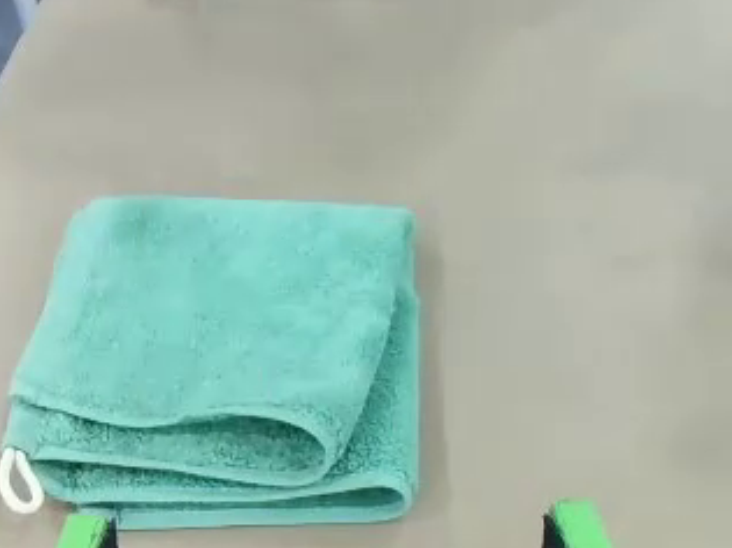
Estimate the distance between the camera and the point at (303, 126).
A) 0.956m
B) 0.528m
B)

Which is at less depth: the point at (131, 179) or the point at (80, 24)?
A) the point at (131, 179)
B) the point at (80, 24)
A)

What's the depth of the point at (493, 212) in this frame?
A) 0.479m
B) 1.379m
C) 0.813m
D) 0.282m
A)

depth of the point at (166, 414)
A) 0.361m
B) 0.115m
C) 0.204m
A)

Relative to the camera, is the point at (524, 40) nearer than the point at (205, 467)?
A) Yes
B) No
B)

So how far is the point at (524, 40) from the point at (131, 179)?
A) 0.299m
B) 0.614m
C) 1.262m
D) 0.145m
A)

